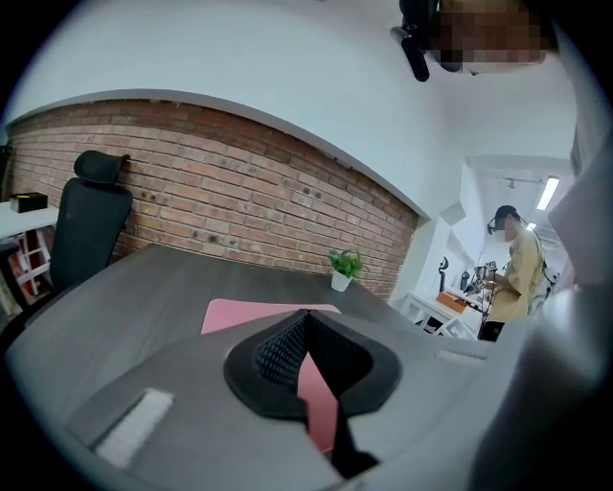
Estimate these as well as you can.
- What's the depth of the spot at pixel column 415, row 257 in this frame (inches)? Use a full sentence.
- In this image, the depth of the spot at pixel column 415, row 257 is roughly 45.7 inches.
- What depth would a depth sensor at the camera report for the spot at pixel column 290, row 319 (inches)? Use a full sentence.
- The distance from the camera to the spot at pixel column 290, row 319 is 3.6 inches.
- What is the depth value of the spot at pixel column 337, row 245 (inches)? Use a full sentence.
- Seen from the camera, the spot at pixel column 337, row 245 lies at a depth of 35.3 inches.
- Where along the depth axis is the spot at pixel column 264, row 151, counting from the camera (inches)? Use a full sentence.
- The z-distance from the camera to the spot at pixel column 264, row 151 is 24.3 inches.
- Depth estimate for the spot at pixel column 399, row 234, please. (Unit: inches) Use a full sentence.
- The spot at pixel column 399, row 234 has a depth from the camera of 44.2 inches.
